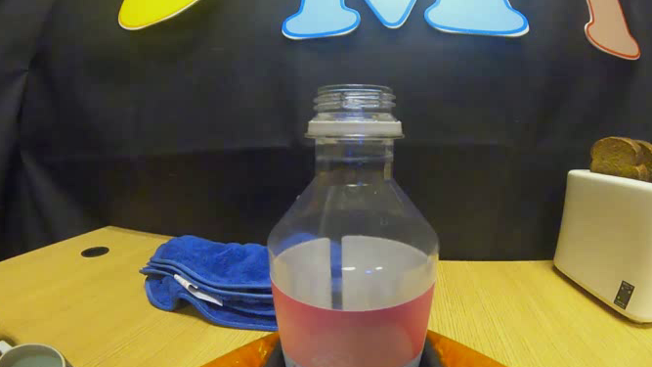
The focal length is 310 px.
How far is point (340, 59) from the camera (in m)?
0.392
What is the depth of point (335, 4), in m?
0.374
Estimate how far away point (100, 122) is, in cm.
46.2
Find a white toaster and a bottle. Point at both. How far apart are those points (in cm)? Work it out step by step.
White toaster: pixel (620, 214), depth: about 23.3 cm
Bottle: pixel (351, 244), depth: about 8.3 cm
Offset across the image: about 27.5 cm
Depth offset = 23.3 - 8.3 = 15.0 cm
Straight-line distance = sqrt(offset across the image^2 + depth offset^2) = sqrt(27.5^2 + 15.0^2) = 31.3 cm
